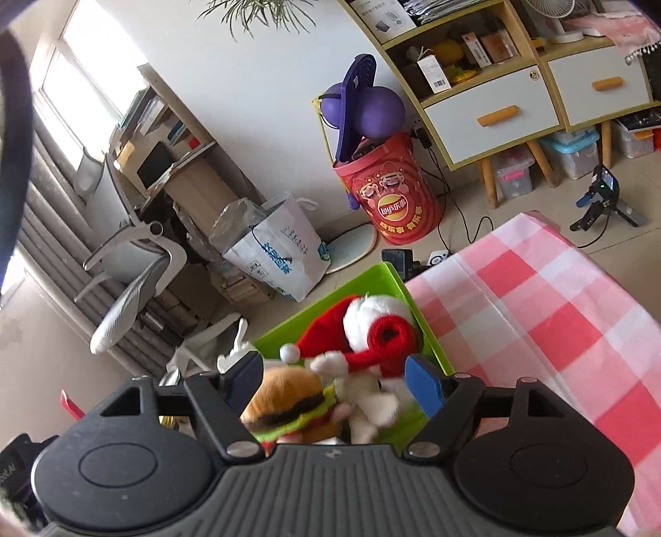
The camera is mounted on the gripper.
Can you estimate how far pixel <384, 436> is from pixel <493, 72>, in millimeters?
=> Roughly 849 millimeters.
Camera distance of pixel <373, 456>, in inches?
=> Roughly 2.2 inches.
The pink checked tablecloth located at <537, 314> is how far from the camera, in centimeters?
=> Roughly 25.0 centimeters.
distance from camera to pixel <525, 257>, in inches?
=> Roughly 12.0 inches.
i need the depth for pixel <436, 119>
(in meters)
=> Roughly 0.699 meters.
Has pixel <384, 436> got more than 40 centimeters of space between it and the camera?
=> Nope.
